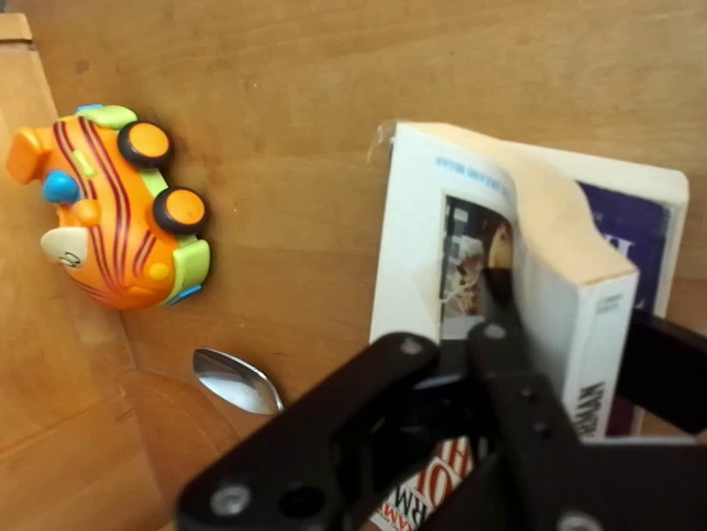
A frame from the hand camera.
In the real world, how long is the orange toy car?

0.116 meters.

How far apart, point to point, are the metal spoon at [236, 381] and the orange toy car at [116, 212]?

0.120 meters.

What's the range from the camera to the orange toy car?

0.316 meters.

